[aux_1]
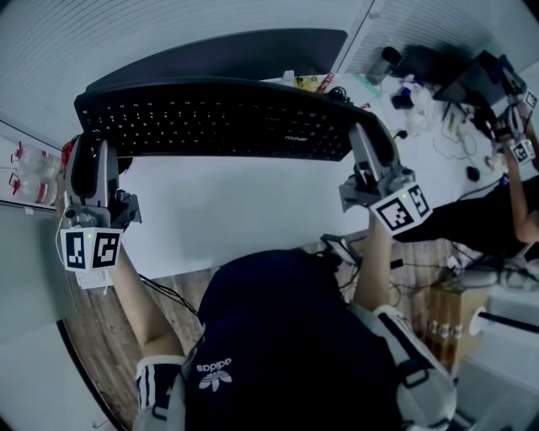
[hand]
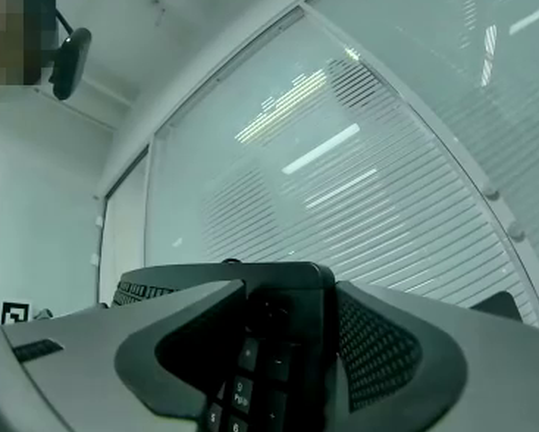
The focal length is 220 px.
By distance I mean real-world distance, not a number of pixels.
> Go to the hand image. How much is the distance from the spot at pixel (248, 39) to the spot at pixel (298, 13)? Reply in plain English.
About 11.7 inches, straight-line.
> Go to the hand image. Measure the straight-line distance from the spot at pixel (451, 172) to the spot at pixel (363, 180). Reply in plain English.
They're about 7.9 inches apart.
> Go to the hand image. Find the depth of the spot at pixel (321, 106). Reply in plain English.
I'd say 24.8 inches.
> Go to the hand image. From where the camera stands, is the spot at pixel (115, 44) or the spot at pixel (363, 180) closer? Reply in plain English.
The spot at pixel (363, 180) is in front.
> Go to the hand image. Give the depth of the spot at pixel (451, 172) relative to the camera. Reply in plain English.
Estimated at 14.7 inches.
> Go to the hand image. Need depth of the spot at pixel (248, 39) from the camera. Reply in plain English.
Roughly 37.4 inches from the viewpoint.
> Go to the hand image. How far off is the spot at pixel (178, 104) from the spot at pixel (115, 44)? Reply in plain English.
Roughly 57.3 inches.
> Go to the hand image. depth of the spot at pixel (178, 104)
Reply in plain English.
Approximately 47.6 inches.
